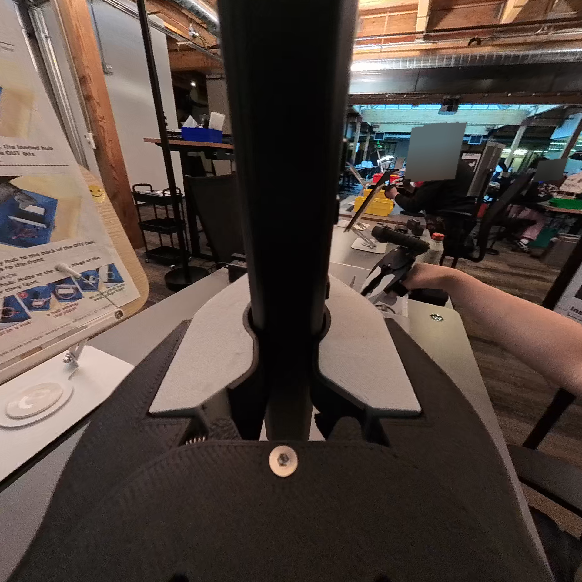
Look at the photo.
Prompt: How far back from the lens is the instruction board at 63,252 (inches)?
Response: 12.6 inches

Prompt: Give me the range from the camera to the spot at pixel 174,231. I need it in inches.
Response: 90.1 inches

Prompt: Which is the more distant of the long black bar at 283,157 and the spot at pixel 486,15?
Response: the spot at pixel 486,15

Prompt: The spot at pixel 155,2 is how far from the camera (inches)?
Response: 147.0 inches

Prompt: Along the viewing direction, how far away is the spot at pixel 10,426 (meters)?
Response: 0.334 meters

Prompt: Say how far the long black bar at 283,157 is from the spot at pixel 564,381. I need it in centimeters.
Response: 57.1 centimeters

